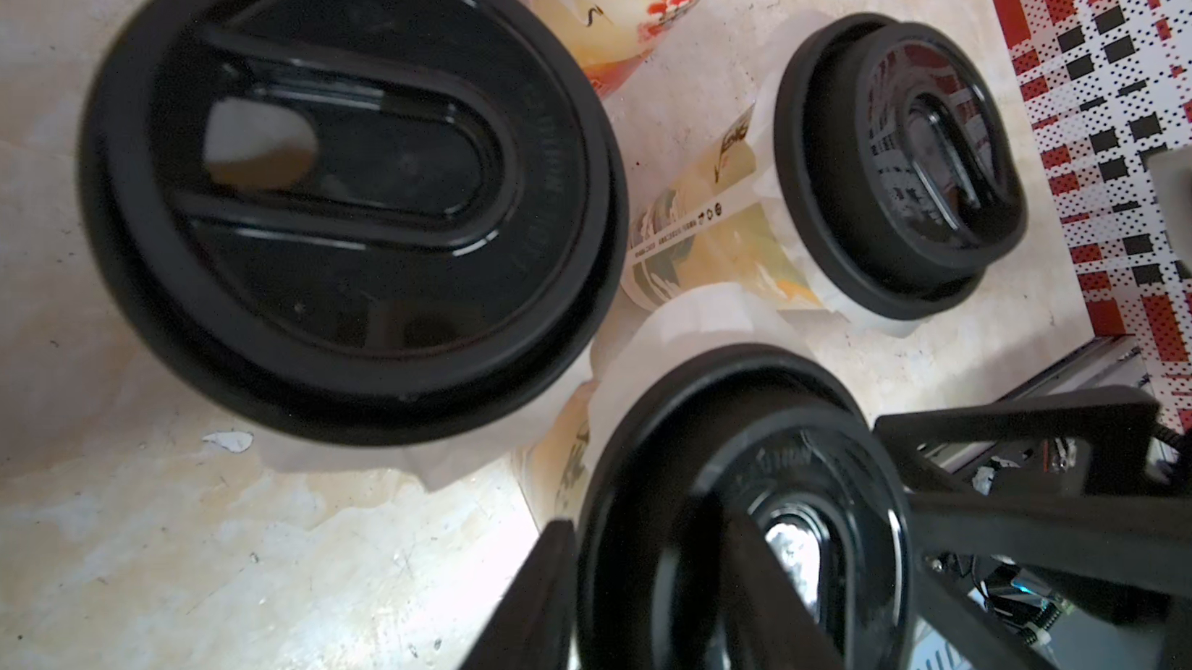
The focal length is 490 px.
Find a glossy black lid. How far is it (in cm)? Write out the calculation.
Pixel: (895, 163)
Opposite edges: (844, 18), (945, 308)
Size in pixels = sqrt((945 - 844)**2 + (308 - 18)**2) = 307 px
Actual size ~ 8.6 cm
Distance = focal length * actual size / size in pixels = 490 * 8.6 / 307 = 13.7 cm
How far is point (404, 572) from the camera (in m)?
0.226
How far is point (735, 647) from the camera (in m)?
0.081
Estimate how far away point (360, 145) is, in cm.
7.9
